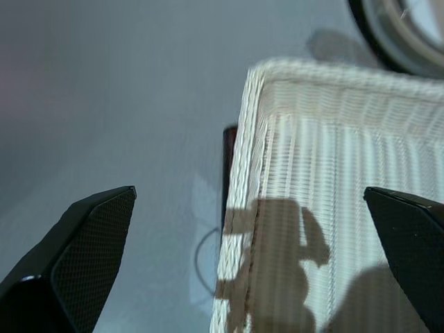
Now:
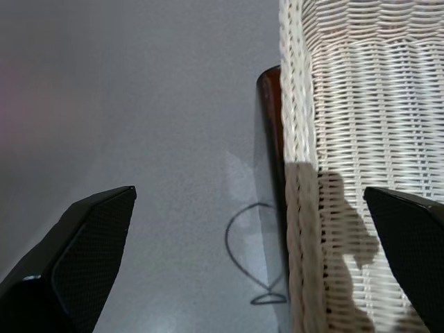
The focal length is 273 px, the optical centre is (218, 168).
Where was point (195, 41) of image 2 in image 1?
[185, 68]
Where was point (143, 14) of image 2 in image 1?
[141, 32]
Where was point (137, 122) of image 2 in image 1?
[116, 131]
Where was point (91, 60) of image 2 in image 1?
[83, 63]
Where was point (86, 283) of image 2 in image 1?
on the gripper
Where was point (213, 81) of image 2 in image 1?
[194, 107]
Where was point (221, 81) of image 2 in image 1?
[202, 109]
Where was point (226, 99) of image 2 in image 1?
[203, 126]
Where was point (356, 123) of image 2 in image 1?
[293, 179]
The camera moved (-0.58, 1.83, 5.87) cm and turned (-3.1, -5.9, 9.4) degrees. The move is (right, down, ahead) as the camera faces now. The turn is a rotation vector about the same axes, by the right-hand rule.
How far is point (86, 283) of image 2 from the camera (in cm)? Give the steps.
Match in image 1: it moves with the camera, so can't triangulate
Depth ≈ 7.4 cm
